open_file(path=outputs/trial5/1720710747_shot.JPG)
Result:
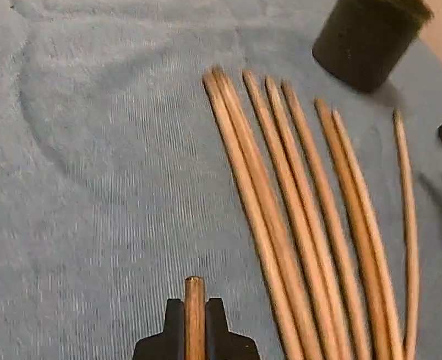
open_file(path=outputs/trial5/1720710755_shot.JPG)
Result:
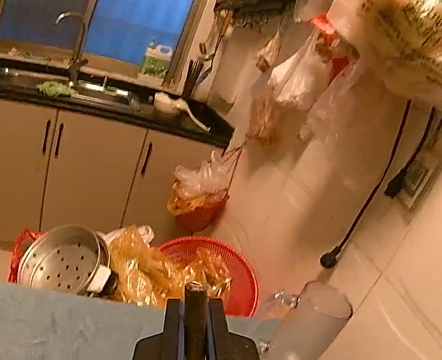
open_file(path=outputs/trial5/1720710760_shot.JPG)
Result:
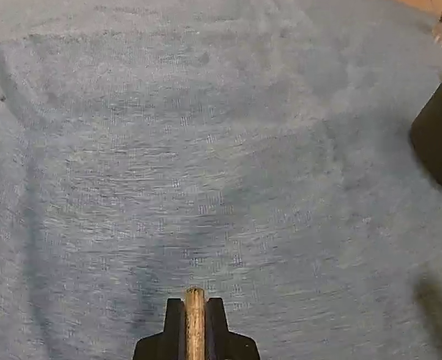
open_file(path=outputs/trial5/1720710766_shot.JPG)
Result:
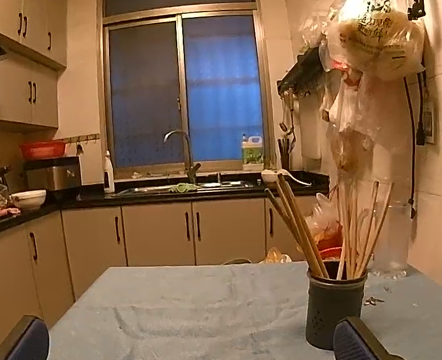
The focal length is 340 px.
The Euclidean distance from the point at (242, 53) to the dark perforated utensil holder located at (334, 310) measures 2184 mm.
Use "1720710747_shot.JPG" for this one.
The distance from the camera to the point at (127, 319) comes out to 118 mm.
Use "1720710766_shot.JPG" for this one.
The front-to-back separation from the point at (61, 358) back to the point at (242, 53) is 1939 mm.
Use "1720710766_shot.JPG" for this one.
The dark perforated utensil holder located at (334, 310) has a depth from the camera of 377 mm.
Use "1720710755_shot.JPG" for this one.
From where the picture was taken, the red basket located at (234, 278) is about 890 mm away.
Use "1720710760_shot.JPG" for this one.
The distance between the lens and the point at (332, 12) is 320 mm.
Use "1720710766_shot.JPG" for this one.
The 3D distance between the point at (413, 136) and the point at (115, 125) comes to 1978 mm.
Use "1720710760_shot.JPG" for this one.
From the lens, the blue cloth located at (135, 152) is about 161 mm away.
